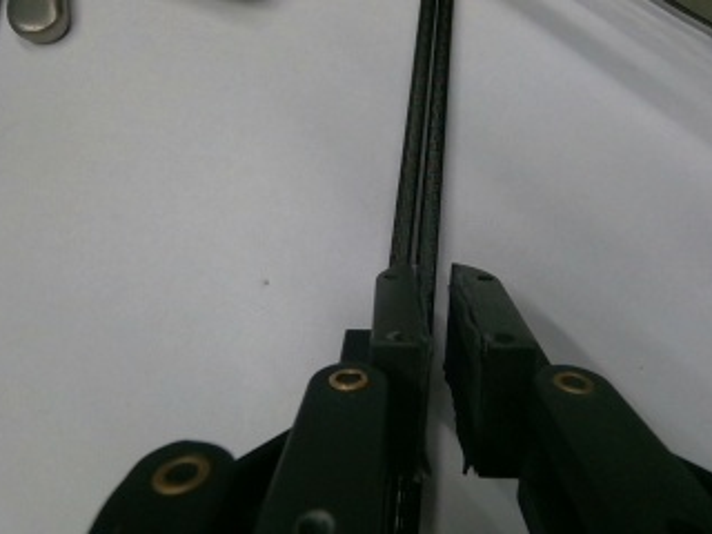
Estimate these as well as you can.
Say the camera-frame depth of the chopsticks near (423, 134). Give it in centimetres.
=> approx. 13.4 cm
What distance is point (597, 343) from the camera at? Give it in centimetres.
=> approx. 11.7 cm
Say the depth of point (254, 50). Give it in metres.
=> approx. 0.150 m
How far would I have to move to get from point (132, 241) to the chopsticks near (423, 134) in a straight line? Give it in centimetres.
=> approx. 8.5 cm
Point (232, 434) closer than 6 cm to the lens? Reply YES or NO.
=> NO
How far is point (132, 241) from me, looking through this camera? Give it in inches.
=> approx. 5.3 in
